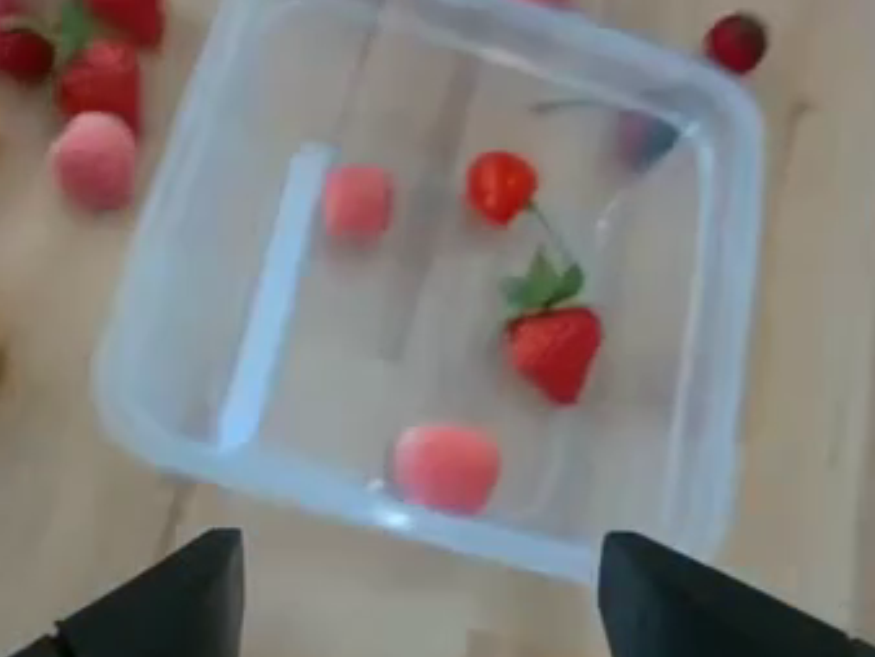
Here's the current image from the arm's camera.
**Question:** Looking from the camera, on which side of the small red berry near <736, 40> would you find the strawberry near <552, 332>, right or left?
**Answer:** left

**Question:** If you slide a sheet of paper up over the printed photo from its bottom edge, which of the pink berry near <449, 461> or the small red berry near <736, 40> gets hidden first?
**Answer:** the pink berry

**Question:** If y grows downward from the top of the photo, does the strawberry near <552, 332> have a bigger y than the pink berry near <449, 461>?
**Answer:** no

**Question:** Looking through the camera, which side of the small red berry near <736, 40> does the pink berry near <449, 461> sit on, right or left?
**Answer:** left

